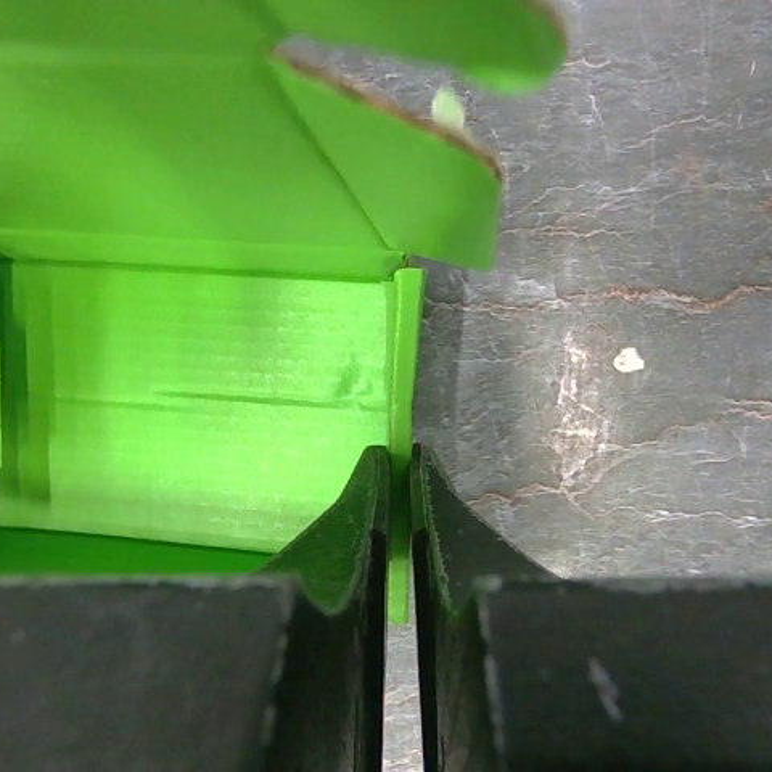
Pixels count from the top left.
fingertips to the box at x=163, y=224 along approach axis (cm) = 4.3
the box sideways distance from gripper (cm; count right as positive) = -5.5
